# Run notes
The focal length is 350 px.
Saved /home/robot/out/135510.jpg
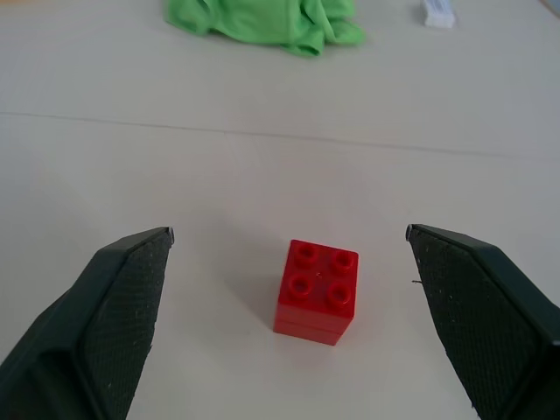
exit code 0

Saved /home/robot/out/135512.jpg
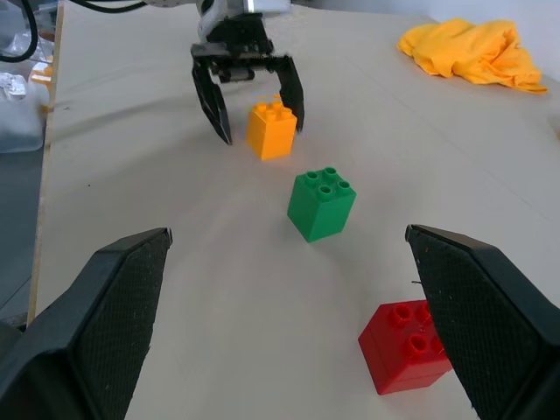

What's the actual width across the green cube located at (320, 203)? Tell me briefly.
About 4.9 centimetres across.

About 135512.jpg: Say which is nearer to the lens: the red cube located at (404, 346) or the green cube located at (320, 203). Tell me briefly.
The red cube is closer.

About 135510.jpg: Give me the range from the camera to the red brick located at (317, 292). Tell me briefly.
It's 15.3 centimetres away.

